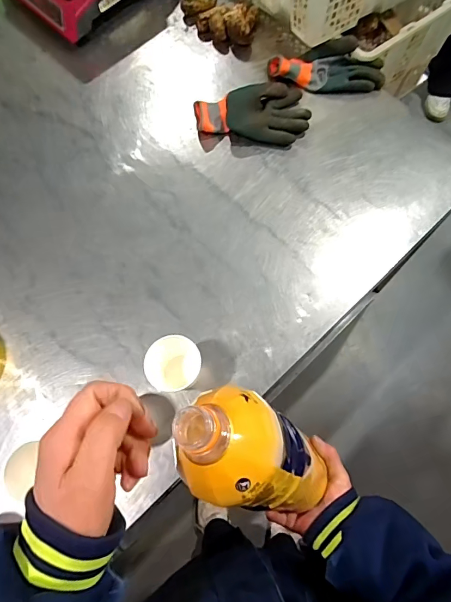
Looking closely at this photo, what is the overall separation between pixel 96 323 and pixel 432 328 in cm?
107.3

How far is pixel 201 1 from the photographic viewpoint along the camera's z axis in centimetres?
79.9

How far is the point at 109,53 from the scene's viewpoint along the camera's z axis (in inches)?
31.53

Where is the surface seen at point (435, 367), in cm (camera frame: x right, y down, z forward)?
(66.1, 20.8, 124.2)

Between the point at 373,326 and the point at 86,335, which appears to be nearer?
the point at 86,335

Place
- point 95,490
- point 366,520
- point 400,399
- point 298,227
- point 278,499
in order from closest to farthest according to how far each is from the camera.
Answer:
point 95,490
point 278,499
point 366,520
point 298,227
point 400,399

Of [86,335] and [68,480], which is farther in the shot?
[86,335]

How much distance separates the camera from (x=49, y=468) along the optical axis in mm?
234

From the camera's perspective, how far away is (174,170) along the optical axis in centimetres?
70.1

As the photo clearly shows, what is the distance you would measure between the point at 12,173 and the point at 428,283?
1.186 meters

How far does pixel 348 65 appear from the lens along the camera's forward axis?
0.725 metres

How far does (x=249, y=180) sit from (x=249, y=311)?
23.1 centimetres

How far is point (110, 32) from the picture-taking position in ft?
2.680

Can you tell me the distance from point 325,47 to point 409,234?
38.7cm

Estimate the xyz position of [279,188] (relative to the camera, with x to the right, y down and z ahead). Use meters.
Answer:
(0.092, -0.193, 0.675)

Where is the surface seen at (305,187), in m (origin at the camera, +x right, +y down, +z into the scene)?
(0.137, -0.193, 0.672)

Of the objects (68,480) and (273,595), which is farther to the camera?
(273,595)

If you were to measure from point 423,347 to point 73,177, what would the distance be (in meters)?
1.127

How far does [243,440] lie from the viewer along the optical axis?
0.911 feet

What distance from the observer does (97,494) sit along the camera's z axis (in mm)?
225

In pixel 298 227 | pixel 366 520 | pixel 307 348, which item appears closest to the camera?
pixel 366 520

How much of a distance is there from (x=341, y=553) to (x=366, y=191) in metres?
0.526

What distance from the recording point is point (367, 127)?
0.701 meters
